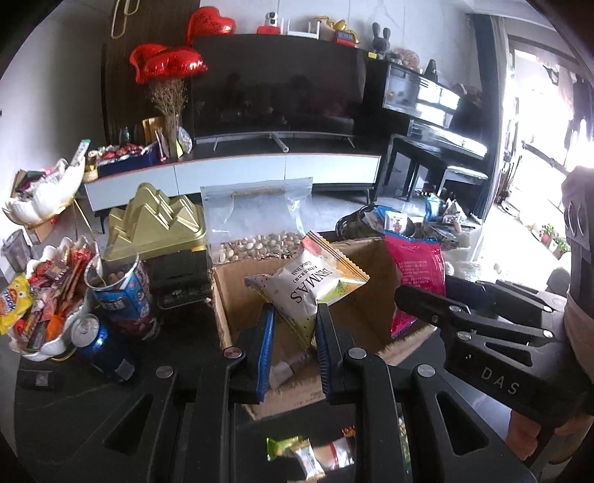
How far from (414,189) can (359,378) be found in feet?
7.000

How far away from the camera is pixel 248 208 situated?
1.314ft

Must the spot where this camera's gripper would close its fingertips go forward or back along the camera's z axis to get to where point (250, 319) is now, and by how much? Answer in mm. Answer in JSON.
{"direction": "forward", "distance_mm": 192}

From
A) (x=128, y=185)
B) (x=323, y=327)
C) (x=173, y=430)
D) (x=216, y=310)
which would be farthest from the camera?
(x=128, y=185)

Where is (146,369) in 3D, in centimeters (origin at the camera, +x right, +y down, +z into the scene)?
(-23.0, 18.3, 26.7)

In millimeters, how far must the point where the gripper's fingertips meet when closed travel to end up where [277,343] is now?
207

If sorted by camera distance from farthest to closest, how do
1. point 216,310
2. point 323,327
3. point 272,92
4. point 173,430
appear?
1. point 272,92
2. point 216,310
3. point 323,327
4. point 173,430

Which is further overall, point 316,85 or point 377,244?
point 316,85

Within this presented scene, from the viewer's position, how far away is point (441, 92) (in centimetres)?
124.8

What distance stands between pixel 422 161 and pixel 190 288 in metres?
1.871

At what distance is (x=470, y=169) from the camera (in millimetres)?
1384

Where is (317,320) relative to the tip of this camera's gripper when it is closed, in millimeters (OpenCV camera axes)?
(11, -3, -27)

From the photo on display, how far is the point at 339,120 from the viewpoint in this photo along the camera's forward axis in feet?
4.709

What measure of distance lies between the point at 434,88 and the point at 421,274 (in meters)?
2.008

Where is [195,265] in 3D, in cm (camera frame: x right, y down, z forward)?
(-15.7, 2.1, 33.8)

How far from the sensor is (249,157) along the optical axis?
3.854 ft

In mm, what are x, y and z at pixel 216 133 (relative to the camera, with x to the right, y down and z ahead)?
(-504, -777, 1283)

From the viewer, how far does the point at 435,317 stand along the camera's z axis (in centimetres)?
10.2

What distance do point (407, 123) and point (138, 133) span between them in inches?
68.04

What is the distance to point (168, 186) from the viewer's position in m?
1.129

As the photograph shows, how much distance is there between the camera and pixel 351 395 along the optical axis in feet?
0.213

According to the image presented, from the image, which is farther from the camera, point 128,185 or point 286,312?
point 128,185

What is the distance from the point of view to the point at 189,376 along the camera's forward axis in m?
0.068

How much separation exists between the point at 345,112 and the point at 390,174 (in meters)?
0.843

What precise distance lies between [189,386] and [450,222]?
0.649m

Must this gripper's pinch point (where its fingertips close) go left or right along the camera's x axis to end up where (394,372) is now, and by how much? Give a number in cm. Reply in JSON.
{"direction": "right", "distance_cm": 3.7}
